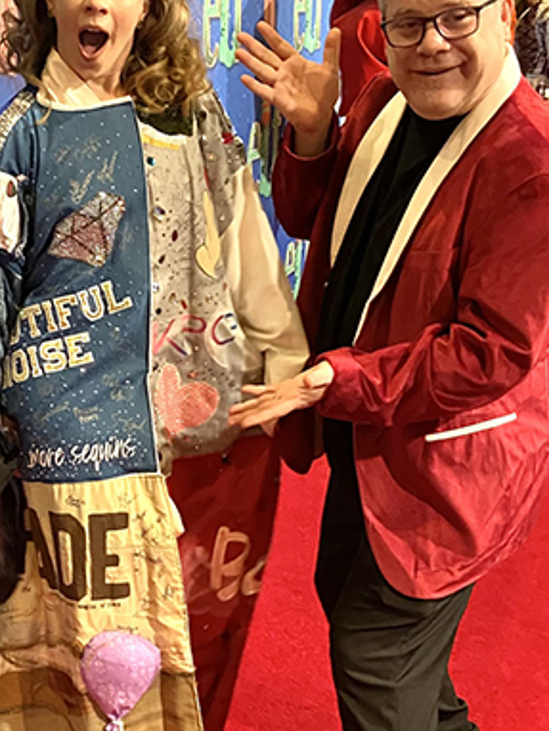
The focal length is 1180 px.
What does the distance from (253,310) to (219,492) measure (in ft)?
1.16

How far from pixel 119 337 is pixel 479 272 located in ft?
1.87

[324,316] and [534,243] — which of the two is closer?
[534,243]

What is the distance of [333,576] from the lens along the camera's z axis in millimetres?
2117

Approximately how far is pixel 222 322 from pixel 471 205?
1.68 feet

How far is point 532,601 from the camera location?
10.8 ft

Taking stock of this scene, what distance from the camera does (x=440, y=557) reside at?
70.9 inches

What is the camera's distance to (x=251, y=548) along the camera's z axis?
226 cm

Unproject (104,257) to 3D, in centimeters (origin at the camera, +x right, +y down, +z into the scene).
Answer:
(-26, -17, 184)

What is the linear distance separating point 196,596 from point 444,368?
79 centimetres

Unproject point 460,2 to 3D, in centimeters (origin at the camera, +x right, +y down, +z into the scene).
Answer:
(25, -49, 165)

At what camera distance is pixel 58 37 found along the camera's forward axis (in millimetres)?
1835

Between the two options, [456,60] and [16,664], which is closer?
[456,60]

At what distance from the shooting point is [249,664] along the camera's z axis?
2.89 meters

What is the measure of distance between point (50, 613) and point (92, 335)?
49 centimetres

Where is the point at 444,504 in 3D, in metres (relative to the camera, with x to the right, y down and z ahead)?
(0.26, 0.21, 1.79)

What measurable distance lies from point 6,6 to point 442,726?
1661 mm

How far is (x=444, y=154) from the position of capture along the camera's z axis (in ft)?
5.73

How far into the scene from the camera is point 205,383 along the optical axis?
2053 mm

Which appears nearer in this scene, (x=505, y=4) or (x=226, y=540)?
(x=505, y=4)

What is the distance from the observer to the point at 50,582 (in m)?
1.95
